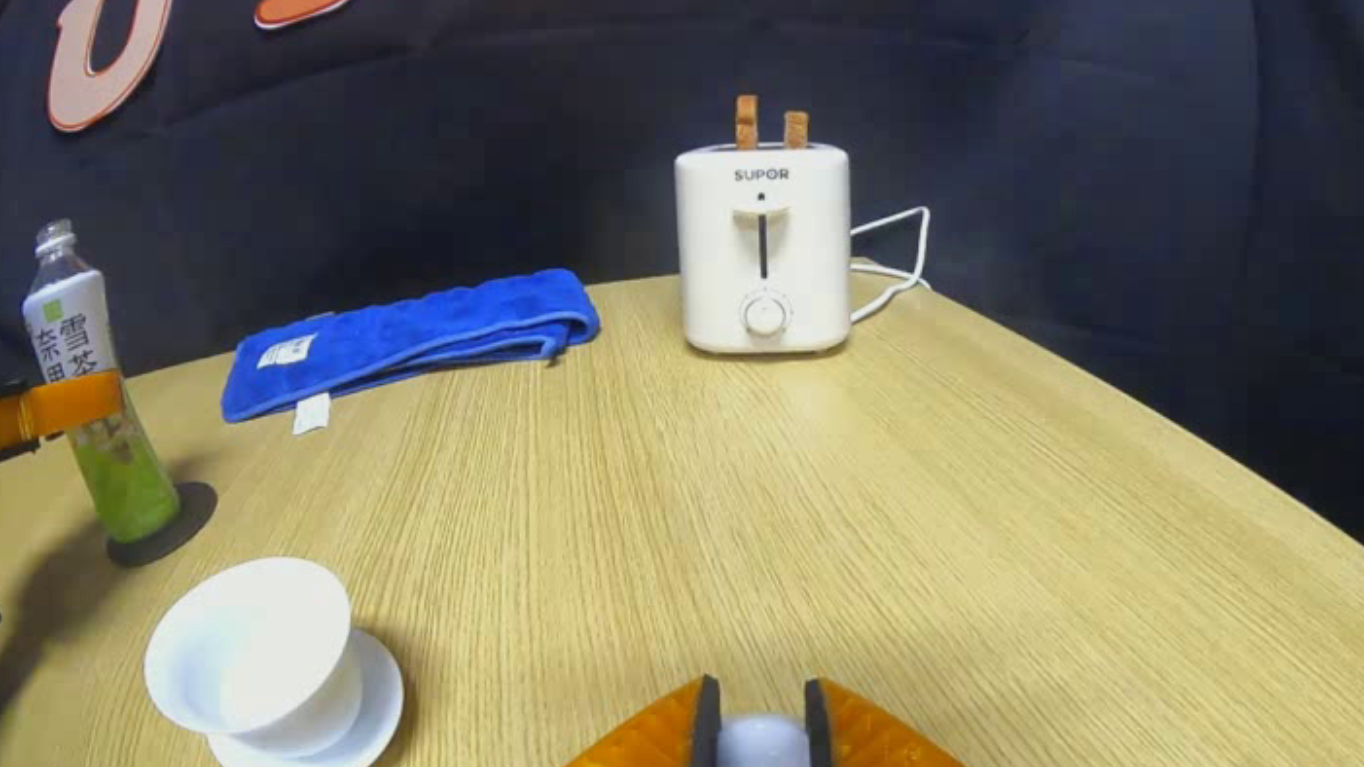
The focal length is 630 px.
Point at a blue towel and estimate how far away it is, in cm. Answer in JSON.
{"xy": [510, 318], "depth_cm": 51.7}
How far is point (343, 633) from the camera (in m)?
0.15
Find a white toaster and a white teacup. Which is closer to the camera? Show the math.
White toaster: pixel (761, 195), depth ~ 42.4 cm
White teacup: pixel (251, 678), depth ~ 13.2 cm
Compare the depths: 13.2 < 42.4
Closer: white teacup
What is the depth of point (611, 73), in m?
0.55
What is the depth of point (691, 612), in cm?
23.6
